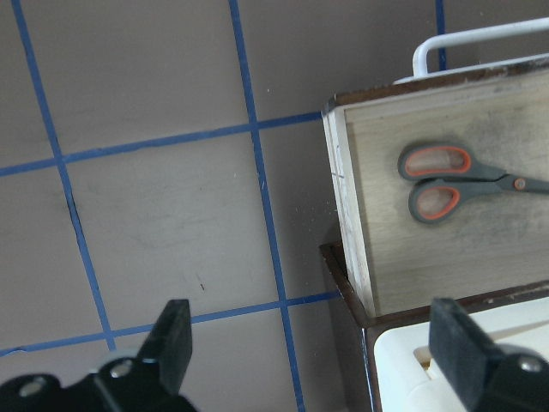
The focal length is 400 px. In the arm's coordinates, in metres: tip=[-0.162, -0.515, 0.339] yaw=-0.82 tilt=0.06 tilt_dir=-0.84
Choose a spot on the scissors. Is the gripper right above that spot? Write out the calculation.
Scissors: pixel (447, 169)
Where the gripper would land: (278, 178)
Error right in the picture ≈ 0.158 m
Error up in the picture ≈ 0.023 m
Picture right, in the arm's axes = (cos(yaw), sin(yaw)) = (cos(-0.82), sin(-0.82)) = (0.682, -0.731)
Picture up, in the arm's axes = (-sin(yaw), cos(yaw)) = (0.731, 0.682)
Move = error right × picture right + error up × picture up = 0.158 × (0.682, -0.731) + 0.023 × (0.731, 0.682) = (0.125, -0.100) m
Goal = tip + move = (-0.162, -0.515) + (0.125, -0.100) = (-0.037, -0.615) m
Distance to move = √(0.125² + (-0.100)²) = 0.160 m
Lined up (within 0.02 m)? 0.160 ≥ 0.02, so no
